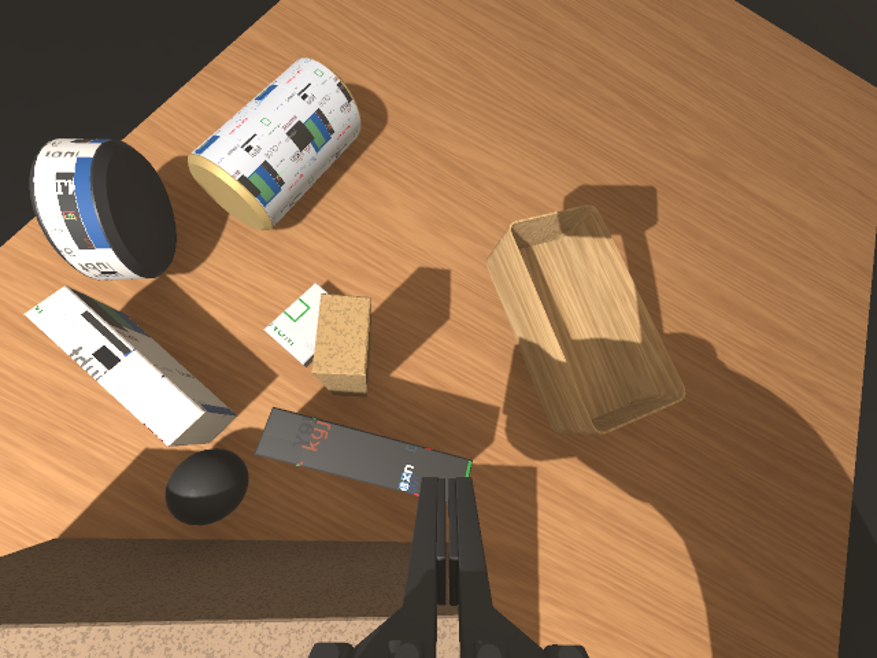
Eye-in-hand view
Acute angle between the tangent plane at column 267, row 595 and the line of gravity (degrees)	0 deg
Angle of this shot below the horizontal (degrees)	71 deg
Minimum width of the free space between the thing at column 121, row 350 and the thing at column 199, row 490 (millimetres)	5 millimeters
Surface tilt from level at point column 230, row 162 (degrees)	11 deg
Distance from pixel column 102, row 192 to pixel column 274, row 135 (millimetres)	105 millimeters
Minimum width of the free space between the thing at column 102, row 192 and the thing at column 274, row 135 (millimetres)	22 millimeters
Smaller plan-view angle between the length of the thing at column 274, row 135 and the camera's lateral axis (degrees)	59 deg
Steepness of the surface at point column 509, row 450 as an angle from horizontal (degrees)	0 deg
